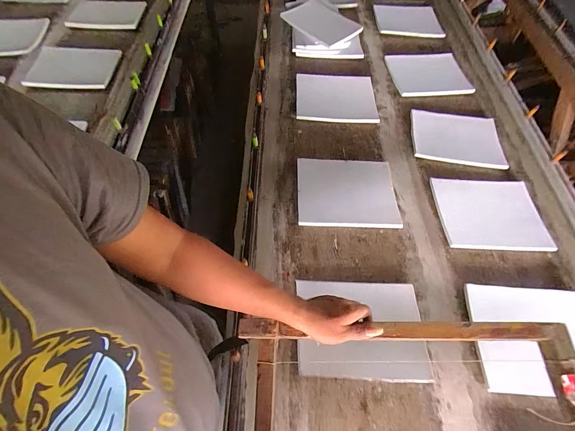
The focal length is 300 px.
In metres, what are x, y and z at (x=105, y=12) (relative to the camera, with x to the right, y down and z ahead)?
(-0.687, -0.767, 1.120)

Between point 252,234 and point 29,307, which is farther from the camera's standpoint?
point 252,234

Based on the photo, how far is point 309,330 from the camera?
1.565ft

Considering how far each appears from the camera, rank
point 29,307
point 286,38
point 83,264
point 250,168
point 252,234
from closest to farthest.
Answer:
point 29,307 < point 83,264 < point 252,234 < point 250,168 < point 286,38

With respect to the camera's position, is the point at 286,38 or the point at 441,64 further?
the point at 286,38

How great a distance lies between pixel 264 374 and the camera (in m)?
0.489

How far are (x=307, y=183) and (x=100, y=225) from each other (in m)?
0.586

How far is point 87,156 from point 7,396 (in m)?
0.198

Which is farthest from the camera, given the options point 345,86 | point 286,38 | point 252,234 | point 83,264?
point 286,38

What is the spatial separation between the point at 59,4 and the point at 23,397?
1.444 metres

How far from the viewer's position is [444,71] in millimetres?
1029

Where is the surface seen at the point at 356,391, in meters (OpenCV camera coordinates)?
(0.136, 0.349, 0.589)

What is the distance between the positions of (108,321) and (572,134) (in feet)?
5.431

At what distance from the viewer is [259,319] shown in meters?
0.520

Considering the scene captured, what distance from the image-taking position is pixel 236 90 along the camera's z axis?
1.569 m

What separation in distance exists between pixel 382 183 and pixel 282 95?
45.5 cm

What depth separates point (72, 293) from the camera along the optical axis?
245mm

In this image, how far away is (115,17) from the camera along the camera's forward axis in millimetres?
1116

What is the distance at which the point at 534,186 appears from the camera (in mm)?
819

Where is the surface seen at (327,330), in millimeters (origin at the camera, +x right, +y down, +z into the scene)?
(63, 183, 476)

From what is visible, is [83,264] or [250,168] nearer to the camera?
[83,264]

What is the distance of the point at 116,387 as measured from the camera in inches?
11.05

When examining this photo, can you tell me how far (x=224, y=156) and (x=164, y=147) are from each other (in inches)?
15.20
